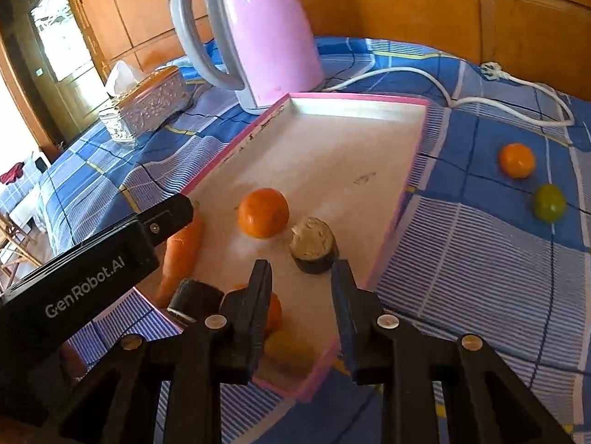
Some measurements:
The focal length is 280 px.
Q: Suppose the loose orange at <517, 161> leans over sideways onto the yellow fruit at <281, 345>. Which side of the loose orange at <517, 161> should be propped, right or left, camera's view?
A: left
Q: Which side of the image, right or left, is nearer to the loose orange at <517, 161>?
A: right
